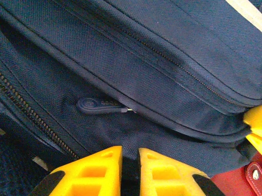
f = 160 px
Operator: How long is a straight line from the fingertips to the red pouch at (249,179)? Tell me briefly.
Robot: The gap is 14.6 cm.
